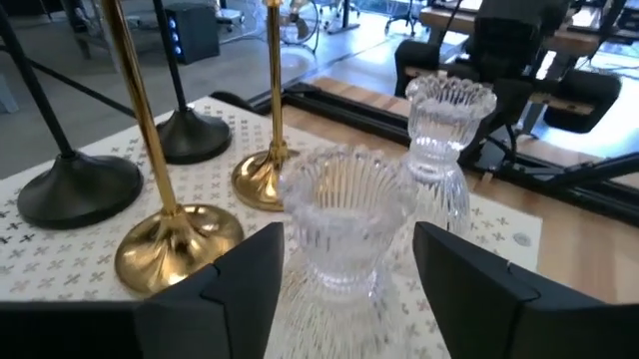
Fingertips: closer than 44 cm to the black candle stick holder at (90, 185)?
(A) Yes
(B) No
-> (A) Yes
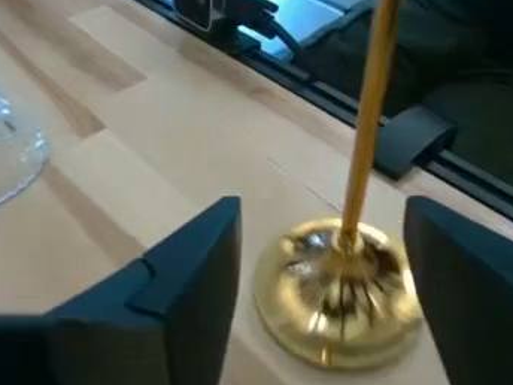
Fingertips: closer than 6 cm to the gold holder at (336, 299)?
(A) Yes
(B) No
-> (B) No
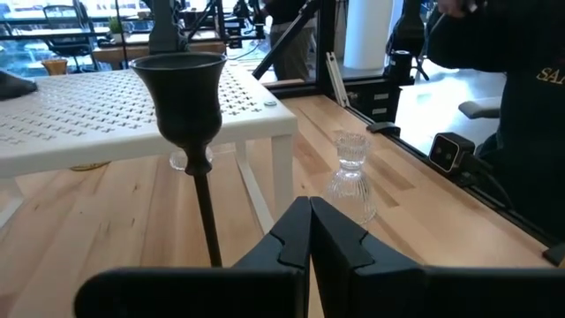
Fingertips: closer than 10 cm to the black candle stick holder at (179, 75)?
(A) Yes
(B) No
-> (A) Yes
